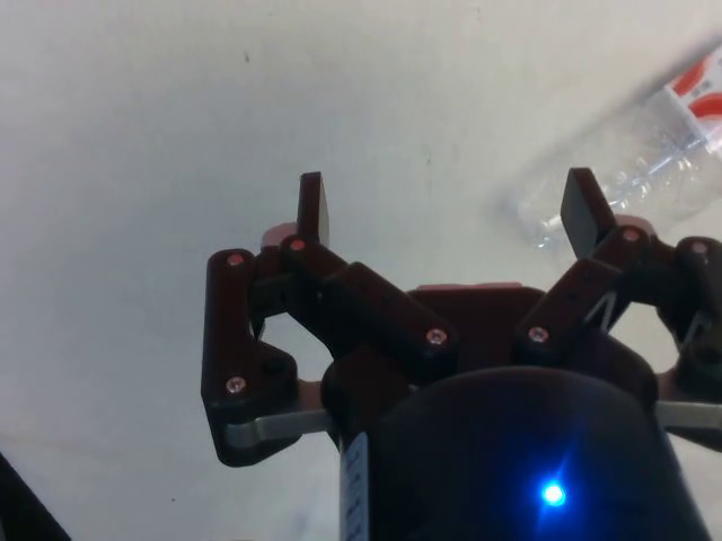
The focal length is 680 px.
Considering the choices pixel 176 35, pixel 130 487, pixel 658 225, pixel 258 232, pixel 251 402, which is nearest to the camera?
pixel 251 402

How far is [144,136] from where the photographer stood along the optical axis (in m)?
0.401

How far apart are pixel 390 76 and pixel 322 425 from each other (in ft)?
0.925

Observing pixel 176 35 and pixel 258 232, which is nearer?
pixel 176 35

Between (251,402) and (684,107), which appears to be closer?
(251,402)

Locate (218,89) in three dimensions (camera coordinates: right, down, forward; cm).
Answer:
(-8.1, -10.8, 38.5)

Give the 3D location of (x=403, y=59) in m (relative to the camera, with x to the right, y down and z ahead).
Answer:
(0.022, -0.123, 0.379)

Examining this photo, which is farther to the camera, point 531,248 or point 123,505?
point 123,505

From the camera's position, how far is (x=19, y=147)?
401 millimetres

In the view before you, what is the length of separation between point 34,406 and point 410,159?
1.198 feet

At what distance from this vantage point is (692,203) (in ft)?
1.248

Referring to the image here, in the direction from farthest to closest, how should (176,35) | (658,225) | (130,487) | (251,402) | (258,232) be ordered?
(130,487), (258,232), (658,225), (176,35), (251,402)

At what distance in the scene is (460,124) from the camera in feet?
1.339

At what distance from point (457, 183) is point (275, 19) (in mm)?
149

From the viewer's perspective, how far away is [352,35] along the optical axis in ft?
1.211

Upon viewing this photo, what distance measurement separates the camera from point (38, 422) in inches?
22.34

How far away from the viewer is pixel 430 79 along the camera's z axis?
1.274ft

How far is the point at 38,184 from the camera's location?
41.8 cm

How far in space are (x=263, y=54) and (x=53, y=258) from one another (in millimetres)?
203

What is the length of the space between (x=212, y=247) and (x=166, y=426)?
202 millimetres

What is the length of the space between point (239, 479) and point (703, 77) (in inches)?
19.64

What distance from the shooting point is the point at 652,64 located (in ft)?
1.282

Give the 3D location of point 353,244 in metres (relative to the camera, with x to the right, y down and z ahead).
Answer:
(-0.006, -0.027, 0.463)
